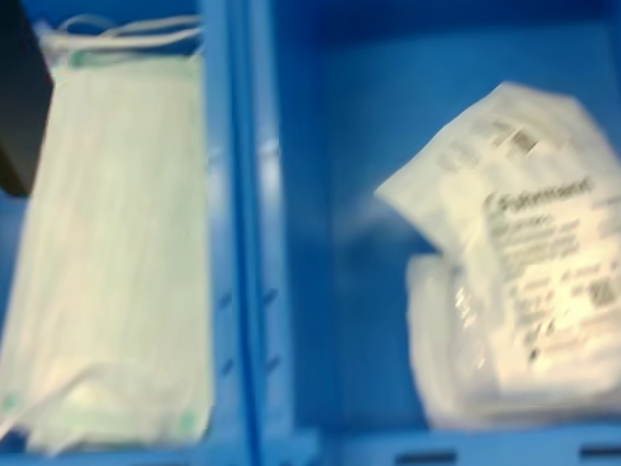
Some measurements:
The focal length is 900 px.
**Question:** What's the length of the vector from the white sachets @ (533, 260) to the point at (411, 381), in inches?
**Answer:** about 3.2 in

**Question:** Tell me the distance between the camera and the white sachets @ (533, 260). (in inches)
**Answer:** about 12.2 in

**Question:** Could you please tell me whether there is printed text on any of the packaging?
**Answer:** Yes, there is.

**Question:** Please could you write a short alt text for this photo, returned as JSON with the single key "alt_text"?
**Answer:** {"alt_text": "Blurry view of blue bins, with pale face masks on the left and white printed packages on the right"}

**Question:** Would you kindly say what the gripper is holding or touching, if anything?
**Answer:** The gripper doesn't appear to be holding anything.

**Question:** What's the range from the camera to the point at (350, 463), in inches?
**Answer:** about 12.0 in

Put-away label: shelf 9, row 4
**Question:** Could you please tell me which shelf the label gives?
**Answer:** The label gives shelf 9.

